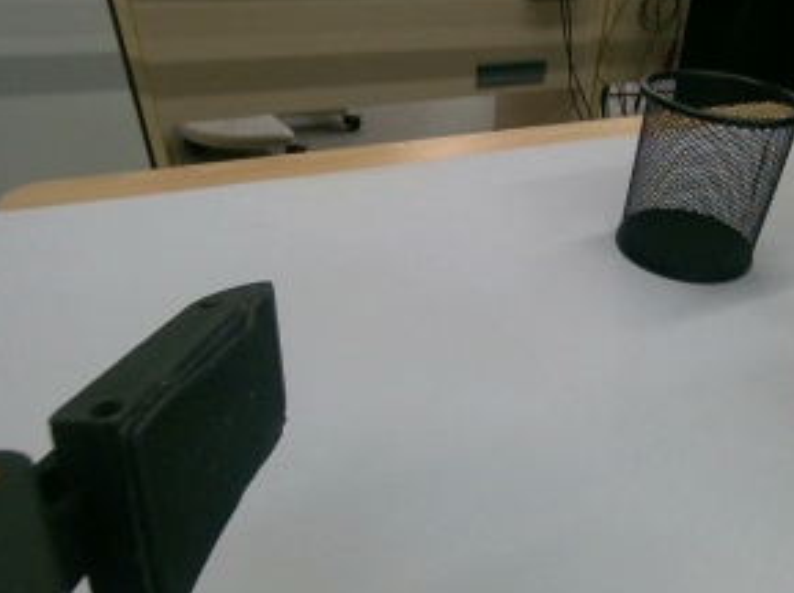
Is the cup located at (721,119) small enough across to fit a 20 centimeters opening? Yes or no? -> yes
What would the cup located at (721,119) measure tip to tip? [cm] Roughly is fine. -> ~12 centimeters
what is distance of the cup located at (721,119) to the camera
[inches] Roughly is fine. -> ~11 inches
